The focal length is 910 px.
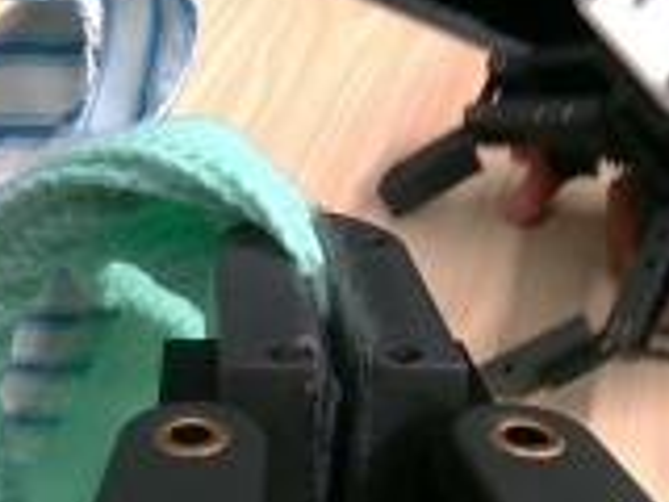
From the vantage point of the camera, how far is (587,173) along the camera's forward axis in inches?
14.63

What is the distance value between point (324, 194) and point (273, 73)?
0.075 metres

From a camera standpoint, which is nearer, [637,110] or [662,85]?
[662,85]

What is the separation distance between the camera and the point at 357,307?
8.9cm

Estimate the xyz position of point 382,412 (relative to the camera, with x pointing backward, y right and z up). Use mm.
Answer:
(-80, 4, -14)

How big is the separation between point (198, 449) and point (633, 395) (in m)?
0.304

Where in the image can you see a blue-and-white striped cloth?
(56, 14)

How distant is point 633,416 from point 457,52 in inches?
8.07

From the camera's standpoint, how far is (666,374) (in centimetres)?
35.9

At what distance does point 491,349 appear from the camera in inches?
13.44

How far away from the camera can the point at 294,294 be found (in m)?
0.090

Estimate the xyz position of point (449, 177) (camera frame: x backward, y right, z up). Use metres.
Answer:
(-0.360, 0.043, 0.028)

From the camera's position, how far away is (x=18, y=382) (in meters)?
0.140

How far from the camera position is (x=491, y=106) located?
35.1cm

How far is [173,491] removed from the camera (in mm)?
63

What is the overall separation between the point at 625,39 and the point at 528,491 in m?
0.230

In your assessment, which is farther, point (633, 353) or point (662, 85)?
point (633, 353)

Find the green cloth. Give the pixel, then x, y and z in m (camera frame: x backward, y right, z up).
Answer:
(10,378), at (-0.138, -0.051, -0.020)
